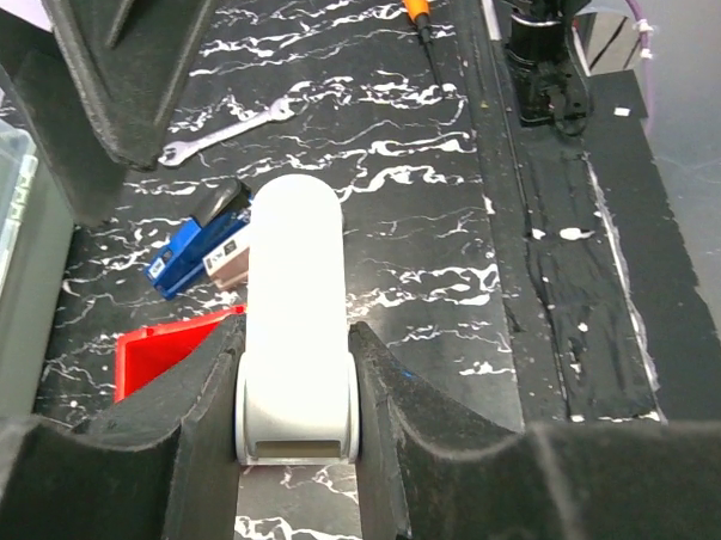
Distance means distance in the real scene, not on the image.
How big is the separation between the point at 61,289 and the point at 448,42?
553 mm

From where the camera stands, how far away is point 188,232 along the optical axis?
52.7 centimetres

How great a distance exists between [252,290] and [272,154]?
522 millimetres

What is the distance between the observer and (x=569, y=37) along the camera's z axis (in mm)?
555

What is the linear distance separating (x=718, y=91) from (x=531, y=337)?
30.8 centimetres

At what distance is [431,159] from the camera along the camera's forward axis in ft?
1.845

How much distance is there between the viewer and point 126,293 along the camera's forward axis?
56.7cm

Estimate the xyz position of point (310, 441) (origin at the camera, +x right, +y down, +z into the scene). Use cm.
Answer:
(-1.1, 3.5, 10.6)

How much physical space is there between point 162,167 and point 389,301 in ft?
1.149

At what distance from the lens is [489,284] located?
0.492 m

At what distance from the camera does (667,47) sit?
1.846ft

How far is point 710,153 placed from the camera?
0.505m

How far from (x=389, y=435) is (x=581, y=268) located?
445 millimetres

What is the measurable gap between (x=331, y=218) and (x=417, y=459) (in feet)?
0.232

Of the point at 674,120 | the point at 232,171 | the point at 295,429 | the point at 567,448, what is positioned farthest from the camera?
the point at 232,171

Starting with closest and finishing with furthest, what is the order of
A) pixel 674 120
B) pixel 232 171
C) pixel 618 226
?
pixel 618 226
pixel 674 120
pixel 232 171

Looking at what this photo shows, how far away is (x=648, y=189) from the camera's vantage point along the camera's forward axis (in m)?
0.500

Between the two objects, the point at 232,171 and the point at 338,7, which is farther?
the point at 338,7

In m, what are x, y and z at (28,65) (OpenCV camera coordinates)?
(-0.131, -0.081, 0.190)

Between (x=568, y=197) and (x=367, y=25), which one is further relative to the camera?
(x=367, y=25)

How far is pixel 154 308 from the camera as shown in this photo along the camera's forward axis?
0.551 meters

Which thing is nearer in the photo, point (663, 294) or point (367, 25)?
point (663, 294)

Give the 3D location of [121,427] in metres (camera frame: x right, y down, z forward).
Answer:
(-0.033, 0.022, 0.069)
